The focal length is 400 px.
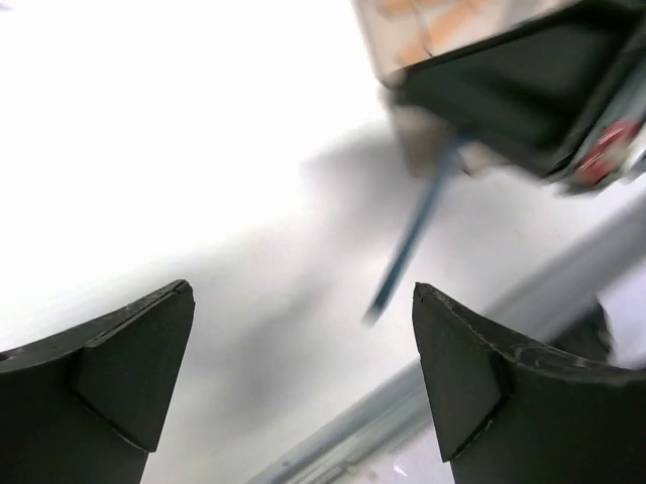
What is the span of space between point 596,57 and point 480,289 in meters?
0.25

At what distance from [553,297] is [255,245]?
31.8 cm

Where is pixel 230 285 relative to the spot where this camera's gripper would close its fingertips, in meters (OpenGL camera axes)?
(-0.053, -0.011, -0.124)

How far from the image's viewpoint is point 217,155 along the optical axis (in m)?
0.26

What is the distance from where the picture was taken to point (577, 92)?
0.15 m

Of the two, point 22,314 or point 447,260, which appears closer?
point 22,314

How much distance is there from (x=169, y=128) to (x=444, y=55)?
0.17 m

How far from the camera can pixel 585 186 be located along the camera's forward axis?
6.10 inches

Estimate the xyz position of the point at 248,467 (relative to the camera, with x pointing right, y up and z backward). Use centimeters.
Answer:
(-5.0, -16.5, -29.3)

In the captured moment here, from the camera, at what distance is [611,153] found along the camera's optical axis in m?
0.14

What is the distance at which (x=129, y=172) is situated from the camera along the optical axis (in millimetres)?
241

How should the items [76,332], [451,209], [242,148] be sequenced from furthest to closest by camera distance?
1. [451,209]
2. [242,148]
3. [76,332]

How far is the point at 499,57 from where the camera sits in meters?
0.16

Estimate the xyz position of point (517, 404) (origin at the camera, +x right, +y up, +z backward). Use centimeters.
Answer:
(3.7, -2.9, -7.1)

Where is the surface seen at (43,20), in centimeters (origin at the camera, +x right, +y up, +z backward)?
(-14.9, 12.4, -21.6)

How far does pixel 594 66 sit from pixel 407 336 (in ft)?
0.79

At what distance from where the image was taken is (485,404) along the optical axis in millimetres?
84

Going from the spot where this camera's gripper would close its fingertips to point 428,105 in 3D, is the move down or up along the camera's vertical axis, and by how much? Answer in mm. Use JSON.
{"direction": "up", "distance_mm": 78}

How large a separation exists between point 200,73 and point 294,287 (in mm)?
158

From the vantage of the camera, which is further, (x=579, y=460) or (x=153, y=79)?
(x=153, y=79)

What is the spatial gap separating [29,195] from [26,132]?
3.5cm

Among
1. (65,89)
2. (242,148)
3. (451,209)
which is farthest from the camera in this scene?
(451,209)

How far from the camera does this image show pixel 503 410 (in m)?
0.08

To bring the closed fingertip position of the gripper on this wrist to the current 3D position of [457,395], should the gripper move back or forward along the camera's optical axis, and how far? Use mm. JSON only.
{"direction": "back", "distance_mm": 49}

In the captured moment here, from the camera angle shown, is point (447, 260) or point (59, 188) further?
point (447, 260)

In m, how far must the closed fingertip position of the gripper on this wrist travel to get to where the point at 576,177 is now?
0.12

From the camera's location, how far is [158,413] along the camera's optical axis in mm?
119
